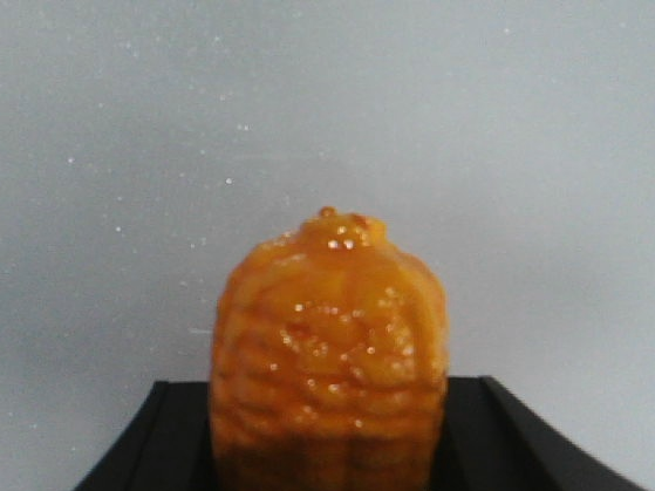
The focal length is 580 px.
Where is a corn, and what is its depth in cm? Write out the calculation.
Location: (331, 357)
Endpoints: (211, 384), (445, 384)
Size in pixels = 445 - 211 = 234 px
True size ≈ 3.8 cm
Depth = focal length * true size / size in pixels = 580 * 3.8 / 234 = 9.4 cm
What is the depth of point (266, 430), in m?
0.088
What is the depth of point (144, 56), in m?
0.124
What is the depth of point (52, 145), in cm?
12.6
